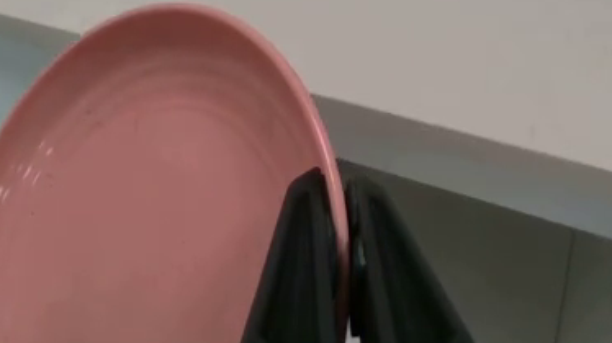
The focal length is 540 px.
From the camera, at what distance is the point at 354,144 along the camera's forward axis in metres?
0.32

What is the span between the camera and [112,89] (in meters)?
0.17

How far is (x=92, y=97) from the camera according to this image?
0.576ft

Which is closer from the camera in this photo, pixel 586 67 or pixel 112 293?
pixel 112 293

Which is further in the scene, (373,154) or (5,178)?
(373,154)

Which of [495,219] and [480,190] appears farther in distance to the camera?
[495,219]

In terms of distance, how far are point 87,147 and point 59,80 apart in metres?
0.02

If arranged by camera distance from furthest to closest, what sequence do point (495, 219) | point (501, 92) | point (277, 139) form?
point (495, 219), point (501, 92), point (277, 139)

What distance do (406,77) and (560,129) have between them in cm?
8.6

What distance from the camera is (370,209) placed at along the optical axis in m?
0.10

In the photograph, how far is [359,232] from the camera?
10.1 centimetres

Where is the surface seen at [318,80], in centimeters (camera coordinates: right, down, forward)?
(0.6, -5.1, 30.8)

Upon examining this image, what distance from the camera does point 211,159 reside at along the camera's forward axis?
153mm

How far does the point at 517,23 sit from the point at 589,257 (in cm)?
30.8

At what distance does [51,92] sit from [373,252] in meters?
0.13

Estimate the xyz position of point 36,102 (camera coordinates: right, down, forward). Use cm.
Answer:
(-8.9, -2.3, 17.7)

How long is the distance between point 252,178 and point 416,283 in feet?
0.21

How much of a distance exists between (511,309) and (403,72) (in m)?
0.39

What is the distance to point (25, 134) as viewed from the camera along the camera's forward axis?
0.589ft

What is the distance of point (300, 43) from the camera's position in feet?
1.12

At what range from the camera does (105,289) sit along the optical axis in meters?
0.16

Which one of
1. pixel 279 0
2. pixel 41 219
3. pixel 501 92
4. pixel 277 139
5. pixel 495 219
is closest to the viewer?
pixel 277 139

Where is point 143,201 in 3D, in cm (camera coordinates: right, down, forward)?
(-5.0, 1.0, 16.3)
